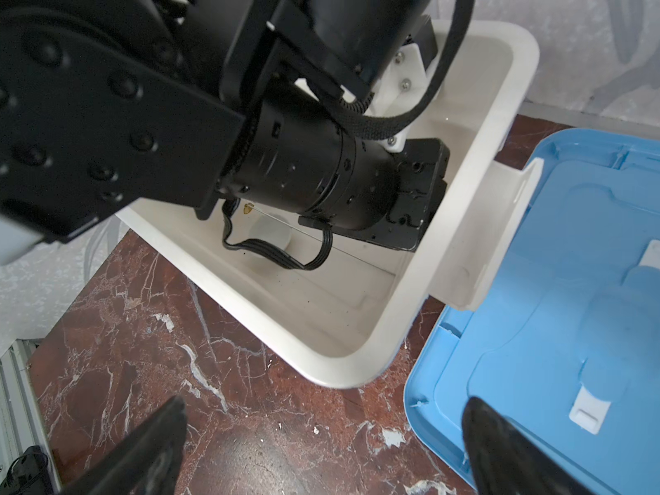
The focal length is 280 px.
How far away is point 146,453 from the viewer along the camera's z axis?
0.071m

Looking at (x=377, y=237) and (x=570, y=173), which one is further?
(x=570, y=173)

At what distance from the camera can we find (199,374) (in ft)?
1.173

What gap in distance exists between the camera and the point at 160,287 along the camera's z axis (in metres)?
0.436

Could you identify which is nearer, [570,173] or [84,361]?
[570,173]

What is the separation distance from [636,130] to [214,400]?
1.832ft

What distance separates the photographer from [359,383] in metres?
0.134

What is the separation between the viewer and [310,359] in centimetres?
14.4

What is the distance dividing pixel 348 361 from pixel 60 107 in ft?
0.434

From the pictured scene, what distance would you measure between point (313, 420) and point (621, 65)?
46.2 cm

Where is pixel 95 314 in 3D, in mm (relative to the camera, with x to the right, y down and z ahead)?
(-404, 108, 464)

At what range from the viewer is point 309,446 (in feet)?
0.941

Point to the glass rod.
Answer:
[363,258]

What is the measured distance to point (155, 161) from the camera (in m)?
0.076

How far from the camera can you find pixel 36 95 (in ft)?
0.183

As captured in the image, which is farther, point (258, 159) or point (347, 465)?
point (347, 465)

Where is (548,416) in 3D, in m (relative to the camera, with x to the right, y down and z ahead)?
(0.179, 0.130, 0.234)

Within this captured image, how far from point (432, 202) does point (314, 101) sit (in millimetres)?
90

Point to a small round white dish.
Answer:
(271, 231)
